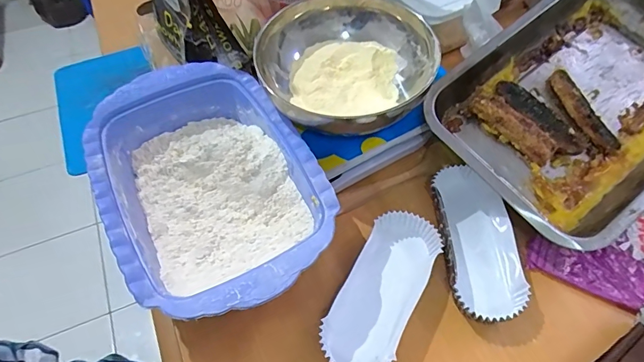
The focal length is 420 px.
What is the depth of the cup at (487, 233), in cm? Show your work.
Opposite edges: (454, 165), (500, 320)
Actual size ≈ 14.9 cm
Apparent size = sqrt((500 - 454)^2 + (320 - 165)^2) = 162 px
Distance = focal length * actual size / apparent size = 420 * 14.9 / 162 = 38.6 cm
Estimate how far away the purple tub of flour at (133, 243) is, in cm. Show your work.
Opposite edges: (149, 71), (266, 303)
Actual size ≈ 24.0 cm
Apparent size = sqrt((266 - 149)^2 + (303 - 71)^2) = 260 px
Distance = focal length * actual size / apparent size = 420 * 24.0 / 260 = 38.8 cm
